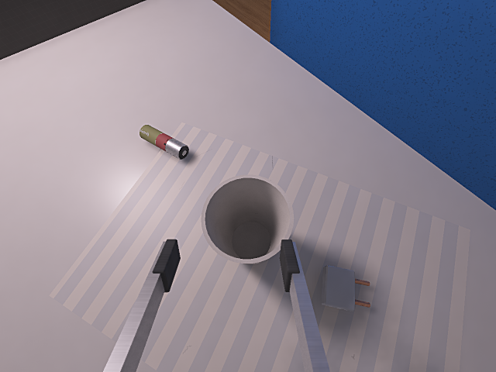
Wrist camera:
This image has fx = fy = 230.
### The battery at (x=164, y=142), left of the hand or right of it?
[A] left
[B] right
[A]

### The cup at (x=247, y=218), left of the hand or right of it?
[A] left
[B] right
[B]

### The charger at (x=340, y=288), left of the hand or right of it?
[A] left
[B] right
[B]

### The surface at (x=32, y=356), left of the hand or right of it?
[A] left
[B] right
[A]

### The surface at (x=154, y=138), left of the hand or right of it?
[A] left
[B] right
[A]

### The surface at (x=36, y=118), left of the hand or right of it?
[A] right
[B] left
[B]

